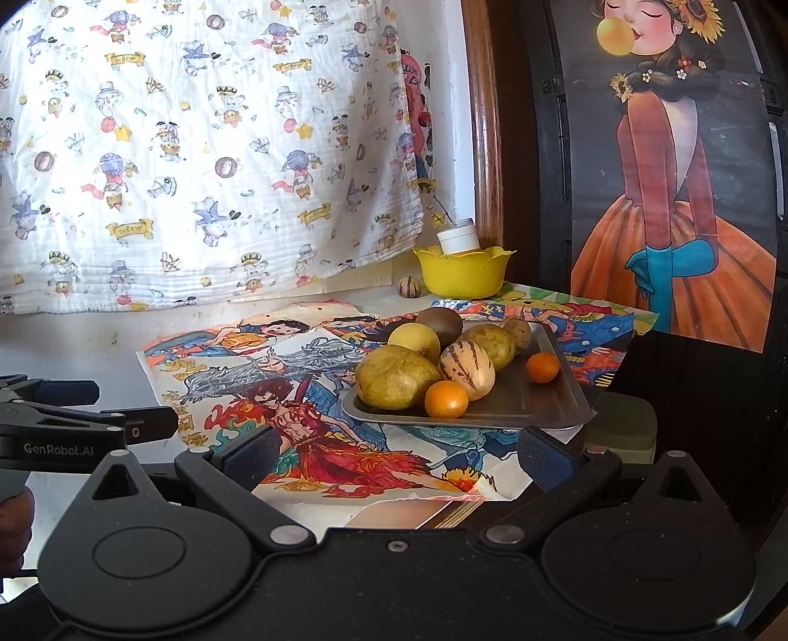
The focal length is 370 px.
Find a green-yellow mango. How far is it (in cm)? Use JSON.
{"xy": [396, 377], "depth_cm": 29.0}
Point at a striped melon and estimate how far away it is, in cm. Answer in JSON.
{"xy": [467, 368], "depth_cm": 30.0}
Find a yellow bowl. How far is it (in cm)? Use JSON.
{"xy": [463, 274], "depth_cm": 69.3}
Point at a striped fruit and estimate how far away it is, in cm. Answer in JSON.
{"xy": [408, 287], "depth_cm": 77.0}
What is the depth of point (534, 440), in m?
0.113
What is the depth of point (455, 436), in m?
0.265
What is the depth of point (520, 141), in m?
0.822
